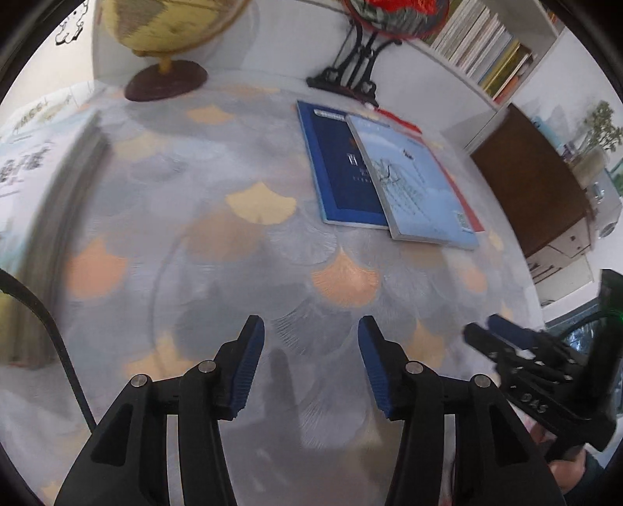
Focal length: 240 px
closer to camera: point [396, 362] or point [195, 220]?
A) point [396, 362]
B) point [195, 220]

A) point [396, 362]

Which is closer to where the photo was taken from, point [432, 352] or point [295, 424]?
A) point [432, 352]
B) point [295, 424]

B) point [295, 424]

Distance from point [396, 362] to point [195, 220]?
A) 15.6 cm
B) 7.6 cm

A) 15.6 cm

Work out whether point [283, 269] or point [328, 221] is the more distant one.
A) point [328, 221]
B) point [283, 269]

A) point [328, 221]

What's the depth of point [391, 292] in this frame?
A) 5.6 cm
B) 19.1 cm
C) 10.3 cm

B) 19.1 cm

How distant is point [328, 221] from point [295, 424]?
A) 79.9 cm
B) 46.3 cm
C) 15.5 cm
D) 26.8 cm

C) 15.5 cm

